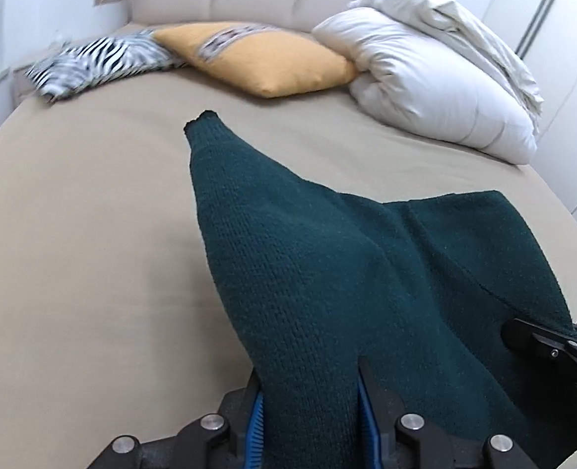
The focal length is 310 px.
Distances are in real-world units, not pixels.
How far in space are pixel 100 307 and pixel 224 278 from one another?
177 mm

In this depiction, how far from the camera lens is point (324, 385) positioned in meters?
0.082

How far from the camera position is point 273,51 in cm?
55.2

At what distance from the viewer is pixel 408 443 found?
0.191ft

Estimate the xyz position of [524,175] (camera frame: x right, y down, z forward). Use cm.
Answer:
(80.5, -24.3, 80.9)

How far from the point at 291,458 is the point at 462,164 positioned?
2.381 ft

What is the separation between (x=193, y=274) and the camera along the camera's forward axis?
25.9cm

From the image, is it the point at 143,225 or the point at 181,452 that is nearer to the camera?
the point at 181,452

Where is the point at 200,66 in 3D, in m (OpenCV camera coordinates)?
(-0.200, -0.386, 0.594)

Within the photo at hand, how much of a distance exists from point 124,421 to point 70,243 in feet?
0.593

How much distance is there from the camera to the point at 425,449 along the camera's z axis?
5.2 cm

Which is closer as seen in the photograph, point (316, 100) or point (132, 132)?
point (132, 132)

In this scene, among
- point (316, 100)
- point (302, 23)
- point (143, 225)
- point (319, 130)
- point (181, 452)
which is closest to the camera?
point (181, 452)

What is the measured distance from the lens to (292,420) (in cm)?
7.8

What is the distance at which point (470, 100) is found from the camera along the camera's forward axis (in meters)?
0.561

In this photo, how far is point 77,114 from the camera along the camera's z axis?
41.5 cm

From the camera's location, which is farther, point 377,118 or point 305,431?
point 377,118

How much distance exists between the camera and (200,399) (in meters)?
0.188

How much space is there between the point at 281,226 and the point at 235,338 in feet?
0.485

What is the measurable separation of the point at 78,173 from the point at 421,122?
64.2 cm

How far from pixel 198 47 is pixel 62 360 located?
0.651 metres

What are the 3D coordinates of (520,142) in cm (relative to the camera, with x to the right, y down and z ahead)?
(64.4, -29.6, 65.4)

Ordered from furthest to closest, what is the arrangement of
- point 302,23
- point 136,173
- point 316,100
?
point 302,23
point 316,100
point 136,173
